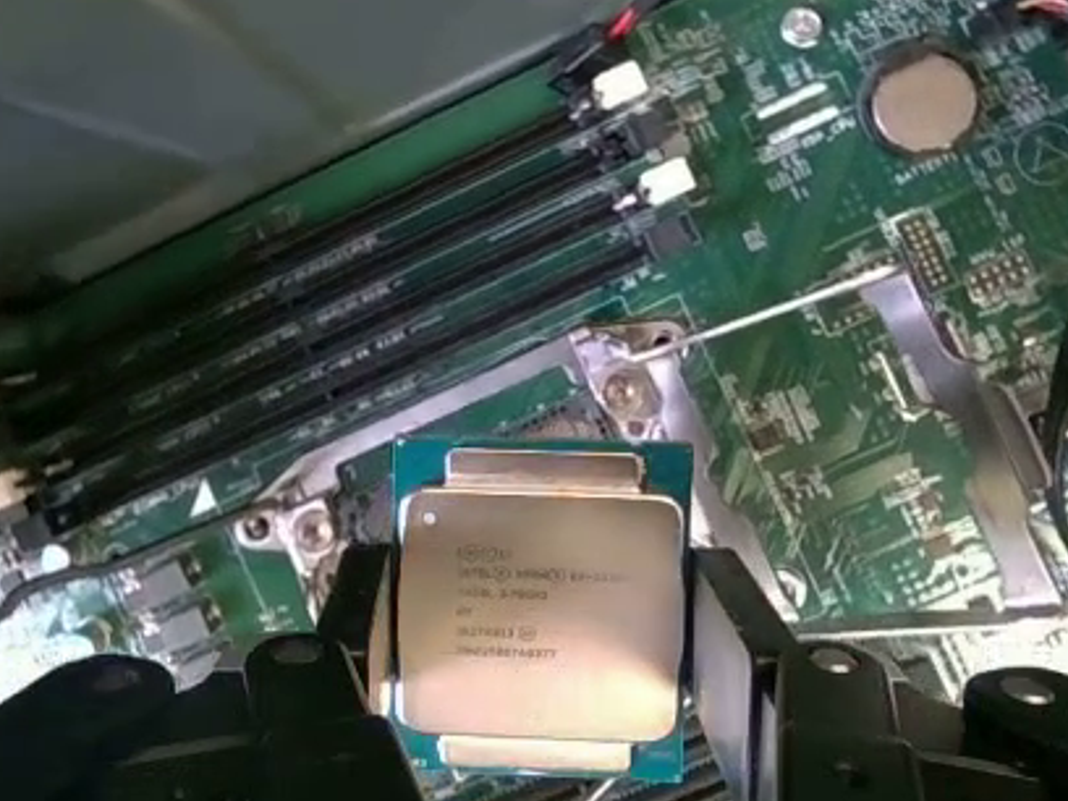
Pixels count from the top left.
The span of the round coin battery at [922, 100] from edge to edge is 2.4 cm.
The direct distance between the cpu at [532, 592] and the green motherboard at [857, 223] works out to 11.5 cm.
The distance from the camera to the round coin battery at [922, 100] comes out to 20.5 cm.
Depth comparison of the cpu at [532, 592] and the green motherboard at [857, 223]: the farther is the green motherboard.
